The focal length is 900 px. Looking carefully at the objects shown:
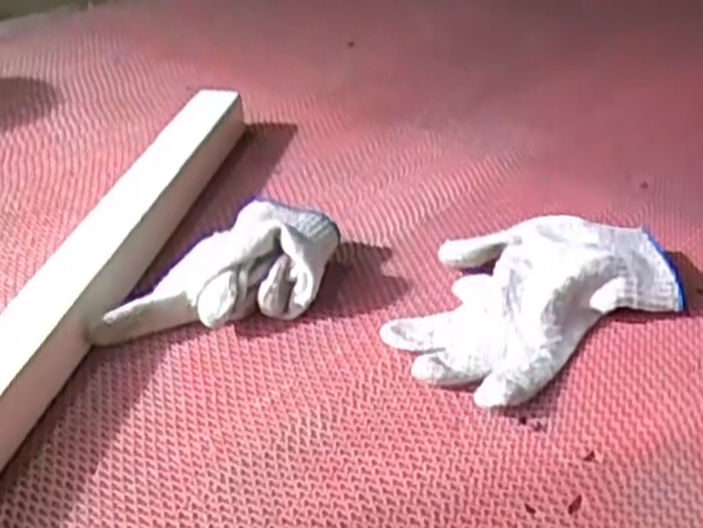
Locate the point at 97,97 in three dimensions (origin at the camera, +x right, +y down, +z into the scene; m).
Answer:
(-0.219, -0.143, 0.787)

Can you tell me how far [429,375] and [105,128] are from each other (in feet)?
1.302

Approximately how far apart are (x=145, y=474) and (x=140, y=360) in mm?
86

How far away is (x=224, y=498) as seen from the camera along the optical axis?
0.424m

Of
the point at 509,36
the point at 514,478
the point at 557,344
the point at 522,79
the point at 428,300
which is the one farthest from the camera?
the point at 522,79

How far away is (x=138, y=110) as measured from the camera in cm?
76.3

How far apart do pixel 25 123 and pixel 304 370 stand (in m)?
0.397

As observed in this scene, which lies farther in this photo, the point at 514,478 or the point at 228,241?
the point at 228,241

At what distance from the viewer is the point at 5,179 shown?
2.225 ft

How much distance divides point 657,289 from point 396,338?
151mm

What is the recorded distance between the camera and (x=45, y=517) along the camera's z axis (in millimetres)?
421

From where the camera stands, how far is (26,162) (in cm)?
69.9

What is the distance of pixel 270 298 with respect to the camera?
512mm

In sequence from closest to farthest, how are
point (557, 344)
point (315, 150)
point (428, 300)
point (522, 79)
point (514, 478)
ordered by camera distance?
1. point (514, 478)
2. point (557, 344)
3. point (428, 300)
4. point (315, 150)
5. point (522, 79)

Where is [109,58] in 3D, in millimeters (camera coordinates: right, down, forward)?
(-227, -192, 854)

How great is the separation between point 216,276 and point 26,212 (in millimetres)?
204

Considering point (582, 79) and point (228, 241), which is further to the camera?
point (582, 79)

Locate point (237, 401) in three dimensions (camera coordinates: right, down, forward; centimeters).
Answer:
(-6.0, 7.3, 47.8)

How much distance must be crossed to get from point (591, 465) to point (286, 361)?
173 millimetres

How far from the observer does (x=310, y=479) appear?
432 mm

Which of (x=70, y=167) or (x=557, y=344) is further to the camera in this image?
(x=70, y=167)

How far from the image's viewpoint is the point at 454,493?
0.419 meters

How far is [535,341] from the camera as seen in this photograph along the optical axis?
1.582 ft
